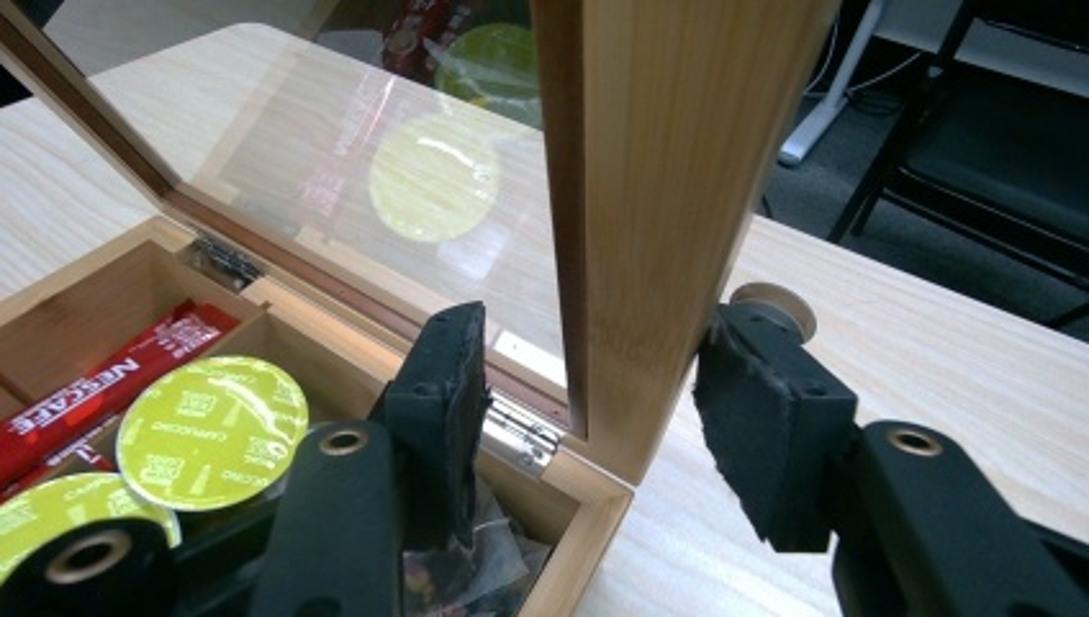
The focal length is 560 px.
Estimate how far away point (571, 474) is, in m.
0.173
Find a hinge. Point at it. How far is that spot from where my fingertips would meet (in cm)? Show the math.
Where the fingertips would meet: pixel (587, 340), depth ≈ 11.2 cm
Hinge: pixel (520, 438), depth ≈ 18.1 cm
Ahead = object depth − fingertip depth = 18.1 − 11.2 = 6.9 cm
Right of the fingertips ≈ -1.6 cm
Down from the fingertips ≈ 3.6 cm
Distance = √(ahead² + right² + down²) = √(6.9² + (-1.6)² + 3.6²) = 7.9 cm
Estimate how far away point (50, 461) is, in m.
0.188
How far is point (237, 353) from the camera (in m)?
0.204
